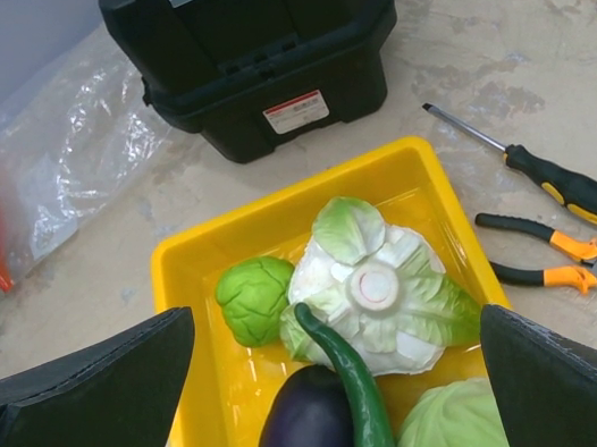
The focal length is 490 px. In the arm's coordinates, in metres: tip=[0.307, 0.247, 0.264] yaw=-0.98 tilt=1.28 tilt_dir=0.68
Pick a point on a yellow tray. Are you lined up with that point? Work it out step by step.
Yellow tray: pixel (393, 176)
Going straight down, the gripper lands at: (419, 401)
Gap right in the image: about -0.009 m
Gap up in the image: about 0.179 m
Image right, in the arm's axes = (cos(yaw), sin(yaw)) = (cos(-0.98), sin(-0.98)) = (0.557, -0.830)
Image up, in the arm's axes = (-sin(yaw), cos(yaw)) = (0.830, 0.557)
Move = gap right * image right + gap up * image up = -0.009 * (0.557, -0.830) + 0.179 * (0.830, 0.557) = (0.144, 0.107) m
Goal = tip + move = (0.307, 0.247) + (0.144, 0.107) = (0.451, 0.354) m
Distance to move = sqrt(0.144^2 + 0.107^2) = 0.179 m
Lined up (within 0.02 m)? 0.179 >= 0.02, so no
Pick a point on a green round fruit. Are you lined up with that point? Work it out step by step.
Green round fruit: pixel (252, 284)
Going straight down, the gripper lands at: (419, 401)
Gap right in the image: about -0.114 m
Gap up in the image: about 0.086 m
Image right, in the arm's axes = (cos(yaw), sin(yaw)) = (cos(-0.98), sin(-0.98)) = (0.557, -0.830)
Image up, in the arm's axes = (-sin(yaw), cos(yaw)) = (0.830, 0.557)
Move = gap right * image right + gap up * image up = -0.114 * (0.557, -0.830) + 0.086 * (0.830, 0.557) = (0.008, 0.143) m
Goal = tip + move = (0.307, 0.247) + (0.008, 0.143) = (0.315, 0.390) m
Distance to move = sqrt(0.008^2 + 0.143^2) = 0.143 m
Lined up (within 0.02 m)? 0.143 >= 0.02, so no
